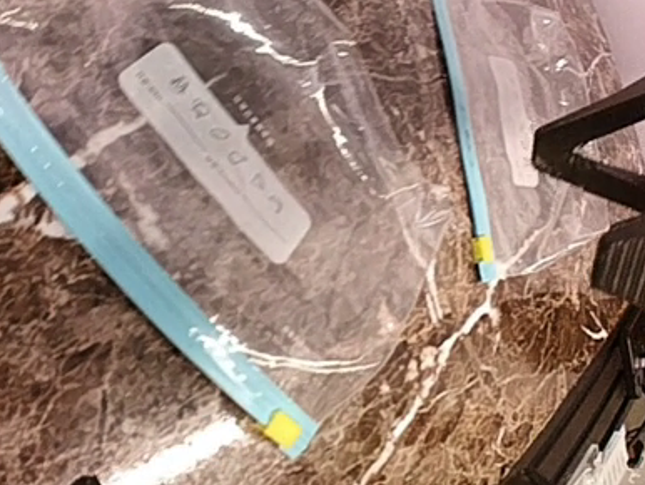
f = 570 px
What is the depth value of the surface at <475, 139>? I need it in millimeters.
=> I'd say 322 mm.
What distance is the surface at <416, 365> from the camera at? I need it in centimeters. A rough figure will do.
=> 26 cm or so.
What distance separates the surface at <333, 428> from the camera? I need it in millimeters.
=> The camera is 222 mm from the surface at <333, 428>.
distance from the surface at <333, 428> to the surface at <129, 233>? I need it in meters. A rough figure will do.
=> It comes to 0.11 m.
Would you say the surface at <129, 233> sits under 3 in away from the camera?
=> No
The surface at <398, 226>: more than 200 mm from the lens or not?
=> Yes
